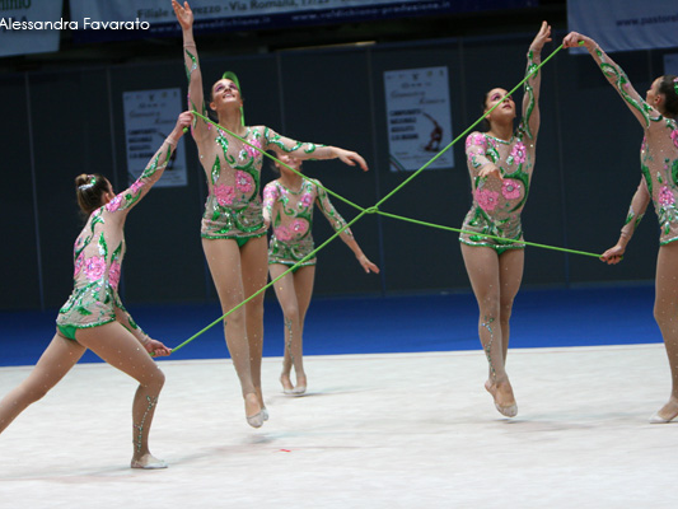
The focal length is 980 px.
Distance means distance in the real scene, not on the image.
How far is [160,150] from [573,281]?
9.14 m

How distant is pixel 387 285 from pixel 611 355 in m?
6.29

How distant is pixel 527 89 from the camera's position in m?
5.31

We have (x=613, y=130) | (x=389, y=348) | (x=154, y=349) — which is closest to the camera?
(x=154, y=349)

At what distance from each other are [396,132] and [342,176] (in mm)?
929

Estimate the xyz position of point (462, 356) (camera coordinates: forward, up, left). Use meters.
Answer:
(7.50, -0.78, -0.94)

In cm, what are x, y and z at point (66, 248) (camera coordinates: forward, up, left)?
(1400, 8, 388)

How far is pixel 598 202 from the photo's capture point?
41.2 ft

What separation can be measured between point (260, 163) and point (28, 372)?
10.9ft

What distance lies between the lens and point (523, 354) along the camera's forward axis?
7.40m

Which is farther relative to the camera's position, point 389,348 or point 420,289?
point 420,289

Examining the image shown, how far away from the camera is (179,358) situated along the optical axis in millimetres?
8331

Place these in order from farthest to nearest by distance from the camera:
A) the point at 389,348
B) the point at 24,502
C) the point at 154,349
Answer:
the point at 389,348 > the point at 154,349 > the point at 24,502

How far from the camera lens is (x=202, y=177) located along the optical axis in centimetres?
1345

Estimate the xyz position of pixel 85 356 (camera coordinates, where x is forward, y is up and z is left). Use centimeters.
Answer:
(900, -94, 232)

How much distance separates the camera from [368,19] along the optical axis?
1177cm

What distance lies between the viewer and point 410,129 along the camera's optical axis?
13.0m

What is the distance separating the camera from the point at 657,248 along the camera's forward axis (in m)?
12.5

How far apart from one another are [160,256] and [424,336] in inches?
229

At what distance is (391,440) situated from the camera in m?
4.79

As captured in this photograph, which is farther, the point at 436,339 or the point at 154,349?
the point at 436,339

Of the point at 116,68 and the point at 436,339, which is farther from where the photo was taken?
the point at 116,68

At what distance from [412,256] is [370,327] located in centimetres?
329
